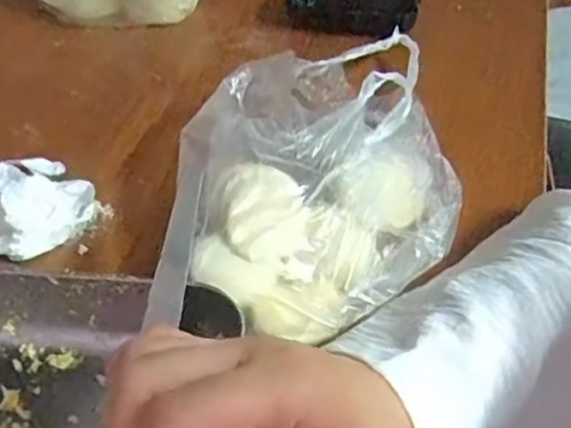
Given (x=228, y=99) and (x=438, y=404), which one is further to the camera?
(x=228, y=99)

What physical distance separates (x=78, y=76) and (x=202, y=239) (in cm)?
24.0

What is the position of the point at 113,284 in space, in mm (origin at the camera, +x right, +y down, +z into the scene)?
(-88, 36, 342)

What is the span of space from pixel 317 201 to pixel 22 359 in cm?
18.1

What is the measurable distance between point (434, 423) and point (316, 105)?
27.6 cm

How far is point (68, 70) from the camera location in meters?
0.534

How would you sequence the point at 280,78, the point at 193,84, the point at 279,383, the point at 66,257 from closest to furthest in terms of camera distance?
the point at 279,383 → the point at 66,257 → the point at 280,78 → the point at 193,84

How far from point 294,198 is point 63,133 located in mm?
216

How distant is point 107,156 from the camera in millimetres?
477

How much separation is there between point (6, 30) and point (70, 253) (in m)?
0.270

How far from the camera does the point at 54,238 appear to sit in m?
0.410

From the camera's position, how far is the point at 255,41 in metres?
0.555

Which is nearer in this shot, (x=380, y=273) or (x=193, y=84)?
(x=380, y=273)

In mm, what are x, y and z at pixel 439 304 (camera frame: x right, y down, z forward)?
(74, 44, 314)

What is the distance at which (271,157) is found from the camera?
393mm

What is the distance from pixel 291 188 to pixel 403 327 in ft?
0.361

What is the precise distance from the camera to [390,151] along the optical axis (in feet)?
1.351

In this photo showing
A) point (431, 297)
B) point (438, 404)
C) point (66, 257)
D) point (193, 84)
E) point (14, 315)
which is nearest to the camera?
point (438, 404)

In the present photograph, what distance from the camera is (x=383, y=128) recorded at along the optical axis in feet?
1.348

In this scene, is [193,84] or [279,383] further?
[193,84]

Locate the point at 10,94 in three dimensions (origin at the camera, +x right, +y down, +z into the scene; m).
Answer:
(-0.216, -0.094, 0.526)

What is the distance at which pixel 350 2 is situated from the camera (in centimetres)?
57.9

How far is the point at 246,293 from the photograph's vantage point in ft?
1.142
